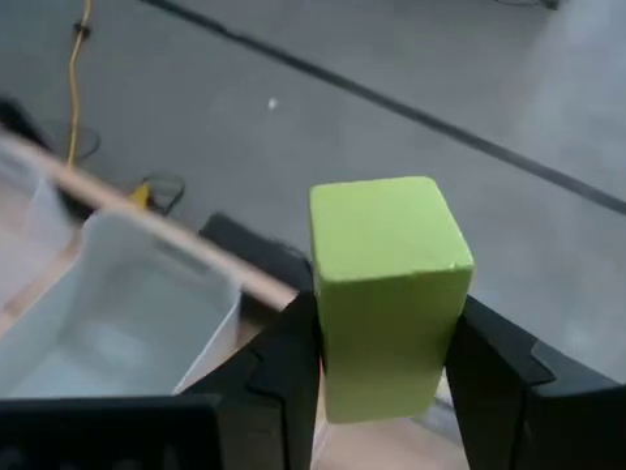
what depth is pixel [39, 33] at
I need it in m. A rough figure will do.
~2.0 metres

Kindly provide the distance between the lime-green rectangular block near [386, 294] and pixel [77, 363]. I need it in m. A rough figure will do.
~0.4 metres

I need to know if pixel [407, 47] is closer than 0.92 metres to the camera.
No

Estimate, in the real 3D scene, the distance from pixel [513, 52] to pixel [407, 47]. I need it in m. A rough figure will do.
~0.6 metres

how far away is pixel [343, 45] from pixel [466, 114]
I need it in m. A rough figure will do.
~0.7 metres

Pixel [466, 114] is how far from the camera, in m? A rough figure will do.
~1.9 metres

What's the range from the camera to pixel [513, 52], in m? A rough figure will do.
~2.2 metres

